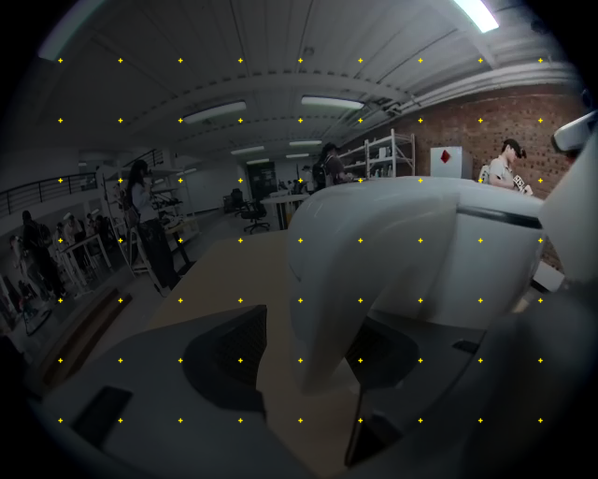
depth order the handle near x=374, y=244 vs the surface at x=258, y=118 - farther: surface at x=258, y=118
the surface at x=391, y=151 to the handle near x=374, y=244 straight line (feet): 12
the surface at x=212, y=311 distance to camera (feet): 1
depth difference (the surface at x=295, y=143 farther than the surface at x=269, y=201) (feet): 7
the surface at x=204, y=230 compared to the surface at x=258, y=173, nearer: surface at x=204, y=230
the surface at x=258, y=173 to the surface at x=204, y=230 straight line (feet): 10
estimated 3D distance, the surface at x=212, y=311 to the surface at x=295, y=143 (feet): 18
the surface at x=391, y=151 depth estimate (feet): 8
